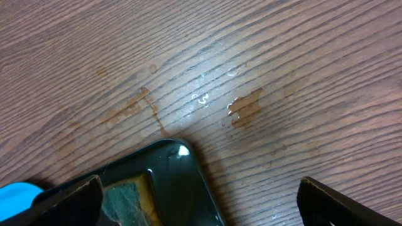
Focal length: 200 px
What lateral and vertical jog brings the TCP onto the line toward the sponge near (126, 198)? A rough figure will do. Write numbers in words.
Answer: three inches left / four inches down
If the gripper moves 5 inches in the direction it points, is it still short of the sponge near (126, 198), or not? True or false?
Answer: false
